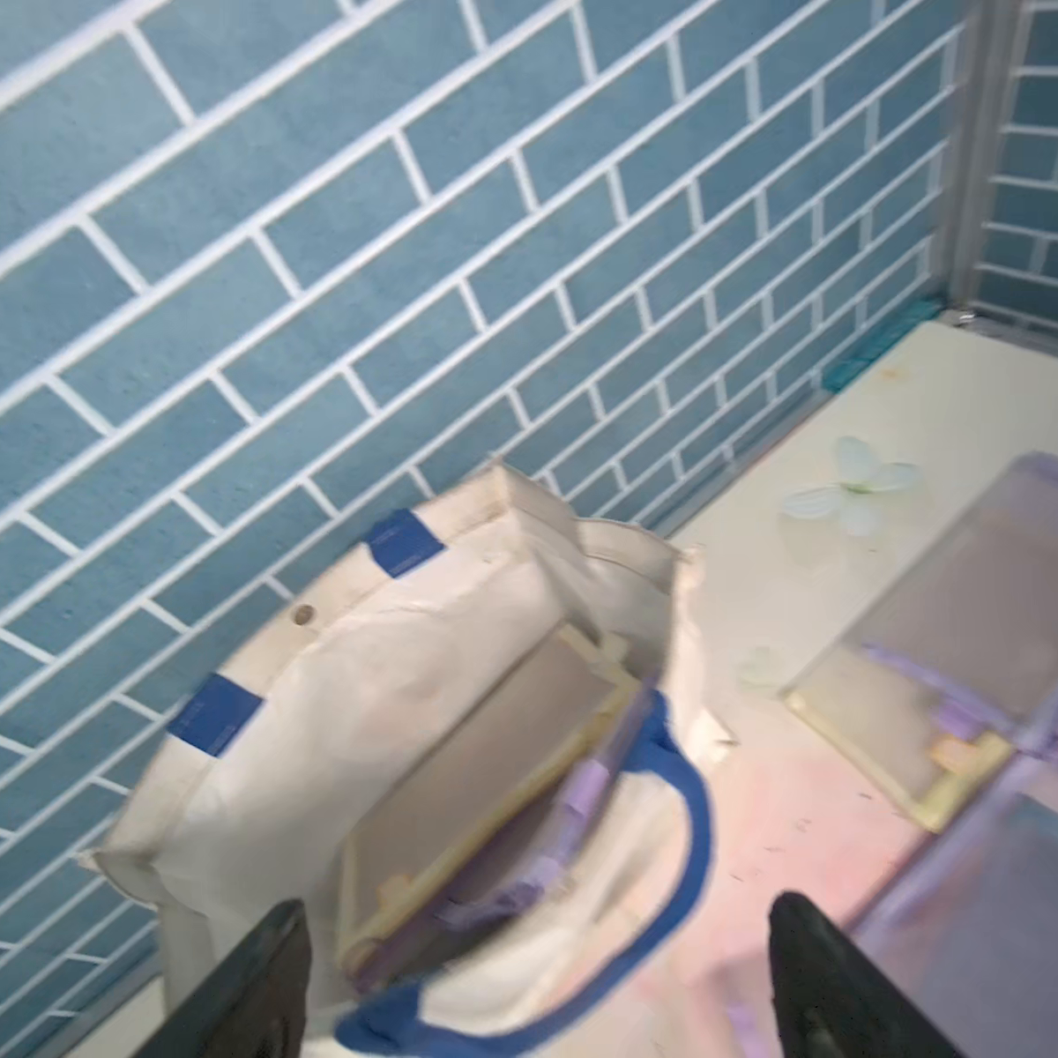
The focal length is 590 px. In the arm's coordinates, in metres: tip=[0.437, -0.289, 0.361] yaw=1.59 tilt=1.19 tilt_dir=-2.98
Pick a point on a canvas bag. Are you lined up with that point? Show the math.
Canvas bag: pixel (410, 641)
Where the gripper would land if it went straight down: (729, 1041)
Error right in the picture: about -0.163 m
Error up in the picture: about 0.203 m
Picture right, in the arm's axes = (cos(yaw), sin(yaw)) = (cos(1.59), sin(1.59)) = (-0.019, 1.000)
Picture up, in the arm's axes = (-sin(yaw), cos(yaw)) = (-1.000, -0.019)
Move = error right * picture right + error up * picture up = -0.163 * (-0.019, 1.000) + 0.203 * (-1.000, -0.019) = (-0.200, -0.167) m
Goal = tip + move = (0.437, -0.289) + (-0.200, -0.167) = (0.237, -0.456) m
Length of the move = sqrt((-0.200)^2 + (-0.167)^2) = 0.261 m
Lined up (within 0.02 m)? 0.261 >= 0.02, so no
